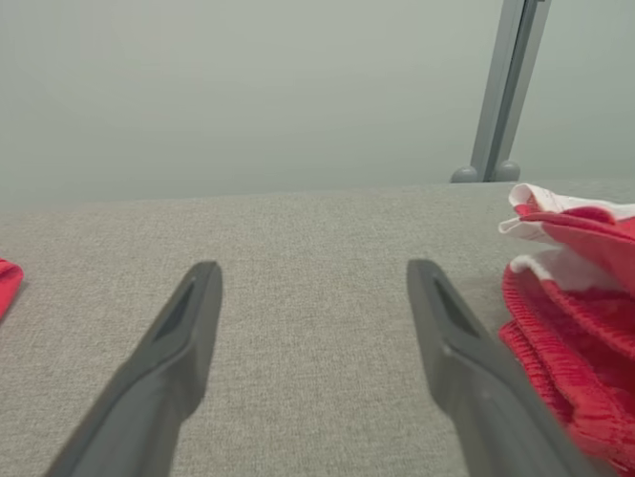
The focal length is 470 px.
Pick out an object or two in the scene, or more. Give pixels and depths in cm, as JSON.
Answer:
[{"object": "metal post", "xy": [517, 28], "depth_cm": 61.3}, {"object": "garment", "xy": [620, 296], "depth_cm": 18.5}]

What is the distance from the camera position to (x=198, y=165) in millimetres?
672

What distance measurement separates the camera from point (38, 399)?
8.53 inches

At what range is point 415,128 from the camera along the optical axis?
0.673 metres

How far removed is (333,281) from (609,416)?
0.156m

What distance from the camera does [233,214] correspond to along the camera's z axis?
365 mm

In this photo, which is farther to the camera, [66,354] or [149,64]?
[149,64]

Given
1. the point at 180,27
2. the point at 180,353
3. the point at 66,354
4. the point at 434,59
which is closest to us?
the point at 180,353

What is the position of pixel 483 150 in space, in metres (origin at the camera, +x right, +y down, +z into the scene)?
(0.254, -0.133, 0.708)

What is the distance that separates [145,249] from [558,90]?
0.623m

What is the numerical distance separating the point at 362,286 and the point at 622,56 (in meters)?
0.615

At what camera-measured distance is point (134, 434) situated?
0.066 m

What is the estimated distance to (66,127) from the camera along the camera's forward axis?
0.623m

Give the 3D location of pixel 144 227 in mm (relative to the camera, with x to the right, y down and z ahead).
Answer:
(-127, -8, 350)

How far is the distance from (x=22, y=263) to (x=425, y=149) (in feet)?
1.776

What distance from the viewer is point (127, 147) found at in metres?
0.648

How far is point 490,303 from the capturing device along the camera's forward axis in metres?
0.263

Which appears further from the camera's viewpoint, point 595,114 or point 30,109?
point 595,114
